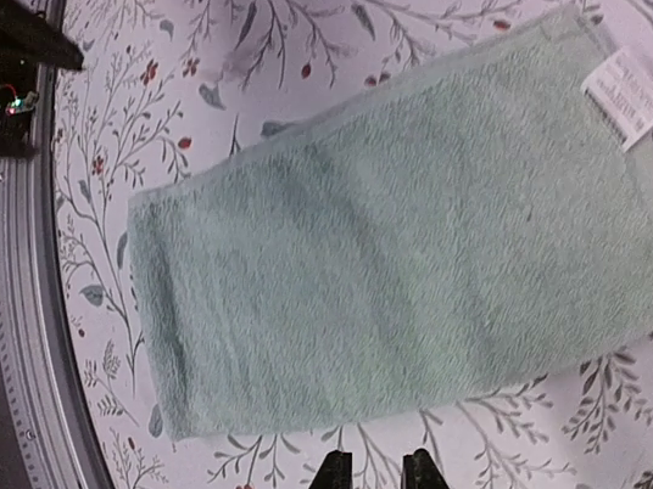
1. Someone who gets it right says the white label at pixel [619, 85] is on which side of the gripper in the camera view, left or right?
right
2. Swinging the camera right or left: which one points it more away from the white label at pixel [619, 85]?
left
